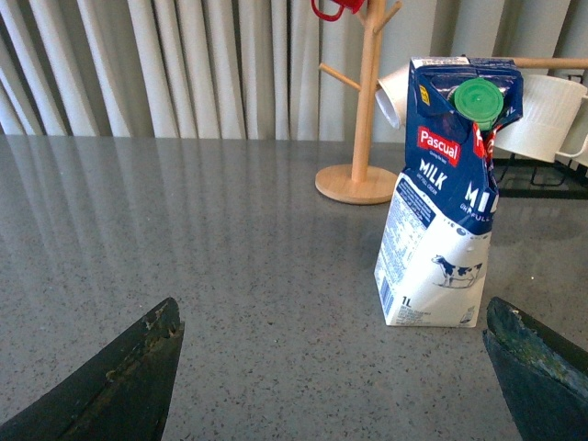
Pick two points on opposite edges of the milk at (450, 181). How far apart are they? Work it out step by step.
Real size ≈ 19.7 cm
Opposite edges: (426, 325), (471, 58)
Size in the image = √((471 - 426)² + (325 - 58)²) = 271 px
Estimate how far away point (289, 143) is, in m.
0.74
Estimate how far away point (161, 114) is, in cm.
73.2
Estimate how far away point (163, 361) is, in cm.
8.6
